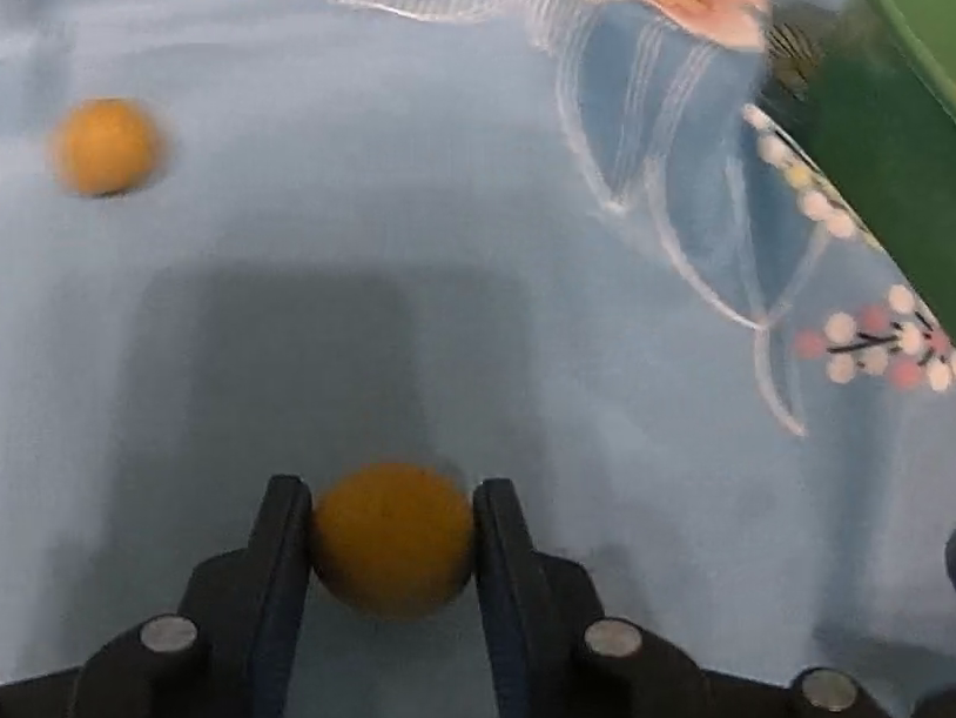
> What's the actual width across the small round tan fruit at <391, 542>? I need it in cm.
Maybe 2.4 cm.
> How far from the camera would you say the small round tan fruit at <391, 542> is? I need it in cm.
I'd say 10.2 cm.
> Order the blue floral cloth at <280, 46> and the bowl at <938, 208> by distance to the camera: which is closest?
I'd say the bowl.
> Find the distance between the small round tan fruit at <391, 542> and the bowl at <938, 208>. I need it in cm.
About 14.9 cm.
